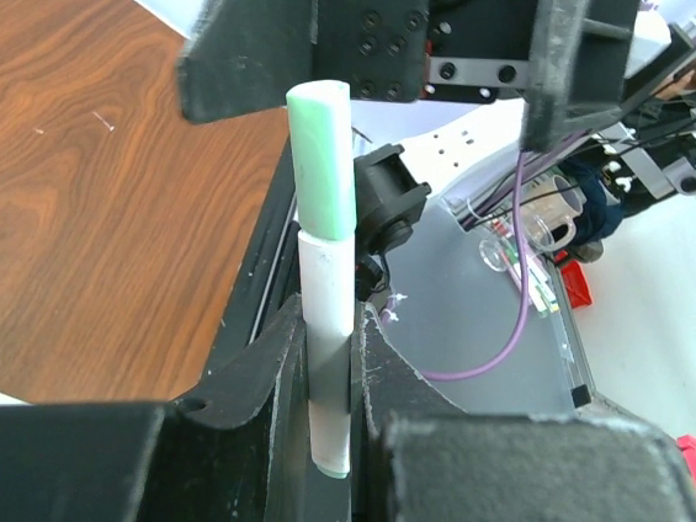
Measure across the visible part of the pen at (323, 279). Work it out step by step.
Physical span ≈ 1.2 cm
Endpoints: (300, 281), (353, 278)
Span in pixels = √((353 - 300)² + (281 - 278)²) = 53 px
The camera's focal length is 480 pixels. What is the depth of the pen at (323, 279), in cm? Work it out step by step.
Distance from the camera = focal length · physical span / span in pixels = 480 · 1.2 / 53 = 10.9 cm
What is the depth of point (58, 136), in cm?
41.4
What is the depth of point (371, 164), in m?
0.449
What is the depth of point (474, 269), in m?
0.761
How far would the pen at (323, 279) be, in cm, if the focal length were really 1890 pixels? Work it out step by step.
Distance from the camera = focal length · physical span / span in pixels = 1890 · 1.2 / 53 = 42.8 cm
